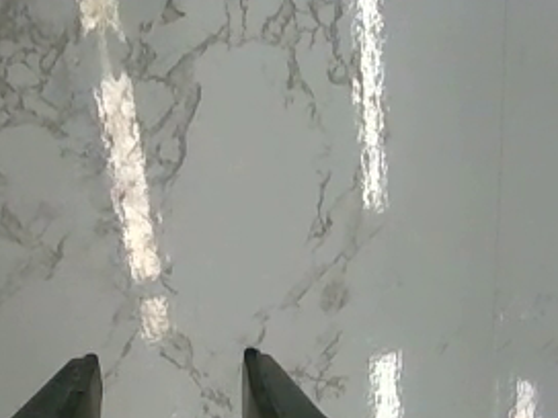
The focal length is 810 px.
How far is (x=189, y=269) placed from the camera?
0.908 feet

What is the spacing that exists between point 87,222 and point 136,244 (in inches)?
0.76

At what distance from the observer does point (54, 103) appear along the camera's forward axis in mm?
236

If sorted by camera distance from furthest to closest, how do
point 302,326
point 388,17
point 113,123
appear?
1. point 302,326
2. point 388,17
3. point 113,123

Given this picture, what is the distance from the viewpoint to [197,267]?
27.8cm

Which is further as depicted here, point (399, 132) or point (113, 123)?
point (399, 132)

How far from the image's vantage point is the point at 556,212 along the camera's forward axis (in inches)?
14.06

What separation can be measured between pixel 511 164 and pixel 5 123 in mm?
201

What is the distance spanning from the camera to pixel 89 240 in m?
0.255

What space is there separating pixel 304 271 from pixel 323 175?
37 millimetres

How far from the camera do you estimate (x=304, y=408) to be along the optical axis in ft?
0.372

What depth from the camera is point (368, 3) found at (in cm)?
27.9

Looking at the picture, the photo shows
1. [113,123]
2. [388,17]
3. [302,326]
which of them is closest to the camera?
[113,123]

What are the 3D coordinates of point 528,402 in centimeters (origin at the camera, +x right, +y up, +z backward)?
(11.7, -9.2, -39.2)

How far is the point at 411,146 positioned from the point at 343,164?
2.9 cm

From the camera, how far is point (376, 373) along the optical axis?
33.6 centimetres

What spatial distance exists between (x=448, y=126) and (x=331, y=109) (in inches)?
2.08

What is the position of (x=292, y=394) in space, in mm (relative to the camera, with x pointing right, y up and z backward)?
(2, -28, -120)

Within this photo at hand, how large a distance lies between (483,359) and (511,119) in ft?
0.355

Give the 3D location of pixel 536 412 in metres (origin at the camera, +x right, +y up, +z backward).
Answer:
(0.123, -0.099, -0.398)

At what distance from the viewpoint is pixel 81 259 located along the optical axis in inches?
10.05

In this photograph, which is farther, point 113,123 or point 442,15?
point 442,15
